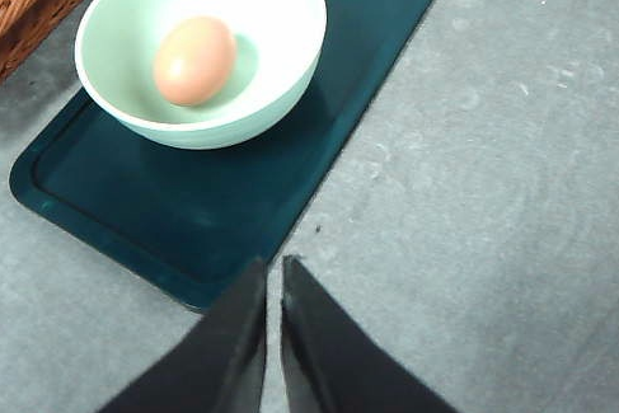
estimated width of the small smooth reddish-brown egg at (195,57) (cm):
4.6
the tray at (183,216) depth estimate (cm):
31.2
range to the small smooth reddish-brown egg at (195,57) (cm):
32.2
